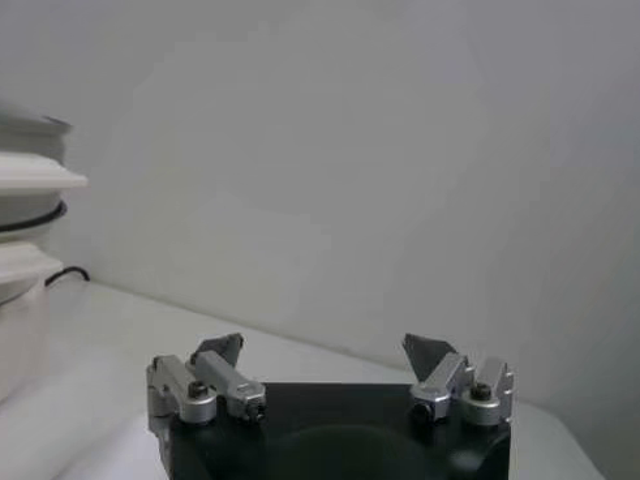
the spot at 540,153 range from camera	48.5 cm
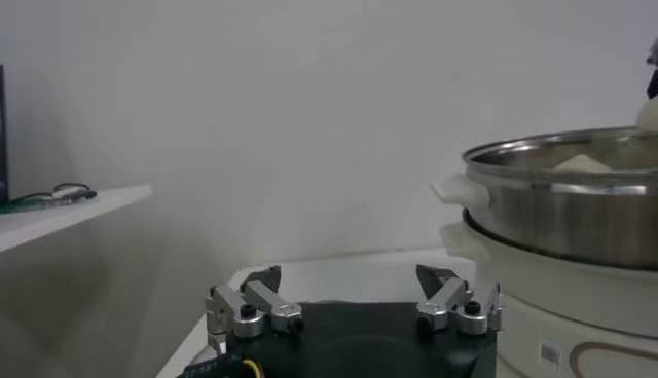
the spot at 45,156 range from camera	69.7 cm
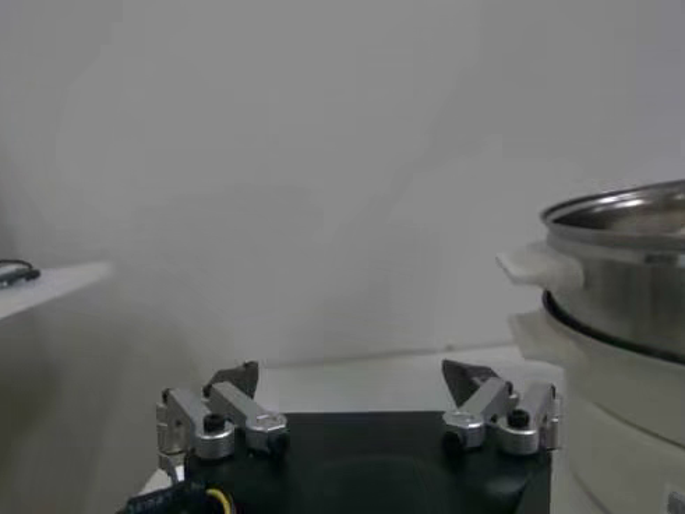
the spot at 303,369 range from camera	68.3 cm
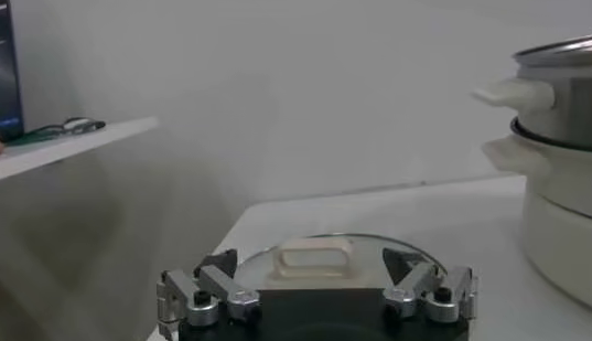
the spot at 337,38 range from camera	62.5 cm
